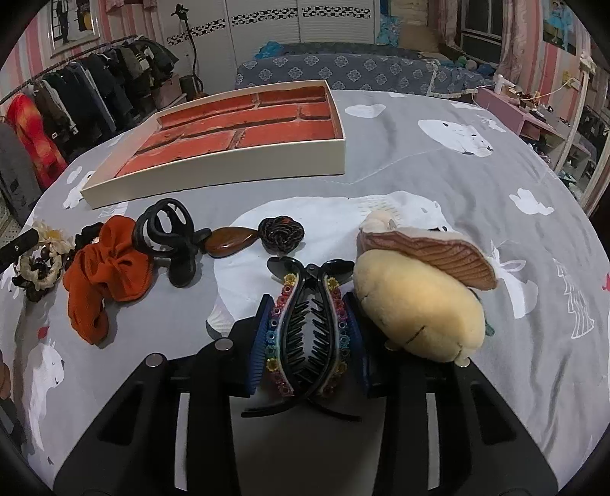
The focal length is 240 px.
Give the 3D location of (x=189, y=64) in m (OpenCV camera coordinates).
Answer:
(-1.581, -2.445, 2.237)

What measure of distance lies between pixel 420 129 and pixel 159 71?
8.512ft

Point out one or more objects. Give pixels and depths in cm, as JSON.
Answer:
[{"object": "yellow plush clip", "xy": [416, 313], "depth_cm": 6.2}]

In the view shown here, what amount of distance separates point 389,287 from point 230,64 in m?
3.613

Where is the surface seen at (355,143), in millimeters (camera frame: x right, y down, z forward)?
(54, -106, 232)

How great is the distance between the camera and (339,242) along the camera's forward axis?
5.96 inches

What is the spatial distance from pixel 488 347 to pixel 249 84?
154.5cm

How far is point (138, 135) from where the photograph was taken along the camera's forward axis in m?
0.304

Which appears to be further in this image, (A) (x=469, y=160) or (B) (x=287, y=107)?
(B) (x=287, y=107)

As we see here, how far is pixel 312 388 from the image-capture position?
0.267 ft

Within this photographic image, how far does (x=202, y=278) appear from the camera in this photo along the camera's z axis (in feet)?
0.470

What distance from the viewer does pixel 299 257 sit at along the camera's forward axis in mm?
147

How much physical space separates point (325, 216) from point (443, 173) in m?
0.128

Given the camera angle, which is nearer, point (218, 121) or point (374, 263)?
point (374, 263)

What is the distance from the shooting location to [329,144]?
6.90 inches

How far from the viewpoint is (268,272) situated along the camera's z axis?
0.469ft

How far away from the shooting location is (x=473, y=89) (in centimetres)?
107.5

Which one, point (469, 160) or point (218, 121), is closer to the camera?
point (469, 160)
